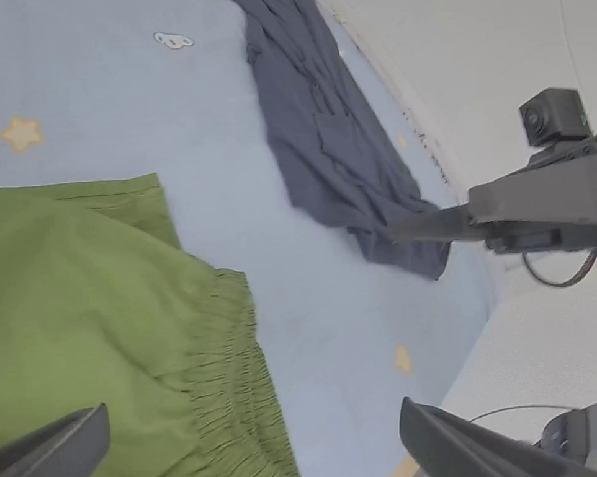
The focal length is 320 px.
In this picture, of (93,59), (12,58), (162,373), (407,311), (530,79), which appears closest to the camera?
(162,373)

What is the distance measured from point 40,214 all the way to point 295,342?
0.23 metres

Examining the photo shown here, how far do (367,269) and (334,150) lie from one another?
16.3cm

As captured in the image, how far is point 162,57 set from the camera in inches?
12.86

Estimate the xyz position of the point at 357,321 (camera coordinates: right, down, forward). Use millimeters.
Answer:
(64, 89, 339)

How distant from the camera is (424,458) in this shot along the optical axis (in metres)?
0.08

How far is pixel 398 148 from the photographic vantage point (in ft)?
1.94

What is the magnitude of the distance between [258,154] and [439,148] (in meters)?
0.52

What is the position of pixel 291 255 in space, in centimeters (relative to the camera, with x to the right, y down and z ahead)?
(-0.6, 1.7, 31.9)

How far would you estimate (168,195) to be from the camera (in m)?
0.26

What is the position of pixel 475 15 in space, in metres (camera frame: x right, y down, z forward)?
(0.385, -0.470, 0.566)

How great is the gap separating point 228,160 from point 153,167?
0.271ft

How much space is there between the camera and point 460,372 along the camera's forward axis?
432 mm

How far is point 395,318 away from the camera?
15.02 inches

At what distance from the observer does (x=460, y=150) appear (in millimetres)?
679

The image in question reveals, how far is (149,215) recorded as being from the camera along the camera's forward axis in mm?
218

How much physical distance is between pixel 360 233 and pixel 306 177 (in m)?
0.09

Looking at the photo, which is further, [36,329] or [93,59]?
[93,59]

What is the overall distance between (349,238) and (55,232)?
1.001 feet

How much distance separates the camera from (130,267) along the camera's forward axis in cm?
18.2

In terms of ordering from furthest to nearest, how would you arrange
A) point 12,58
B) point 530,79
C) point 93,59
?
point 530,79 → point 93,59 → point 12,58

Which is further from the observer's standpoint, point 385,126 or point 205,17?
point 385,126

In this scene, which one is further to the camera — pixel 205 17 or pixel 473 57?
pixel 473 57
